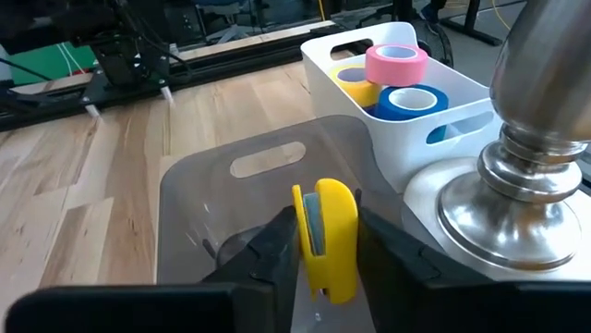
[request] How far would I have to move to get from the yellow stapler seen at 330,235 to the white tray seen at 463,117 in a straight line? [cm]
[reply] roughly 16.7 centimeters
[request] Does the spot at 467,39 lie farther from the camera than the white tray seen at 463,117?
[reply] yes
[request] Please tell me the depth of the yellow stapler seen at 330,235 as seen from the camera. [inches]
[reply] roughly 3.8 inches
